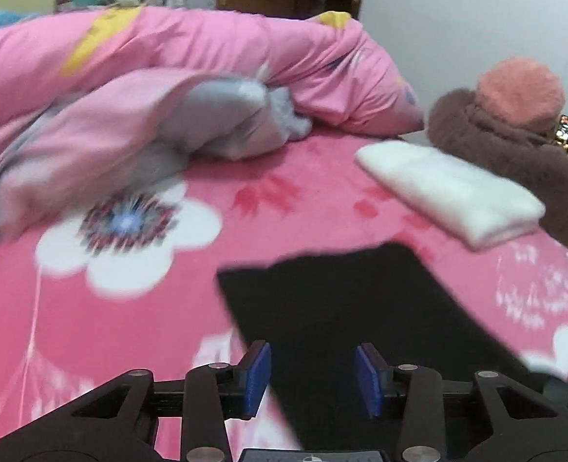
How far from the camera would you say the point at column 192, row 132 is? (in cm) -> 49.4 centimeters
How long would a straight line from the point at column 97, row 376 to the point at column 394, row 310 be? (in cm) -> 27.6 centimeters
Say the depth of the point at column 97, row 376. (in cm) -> 24.8 centimeters
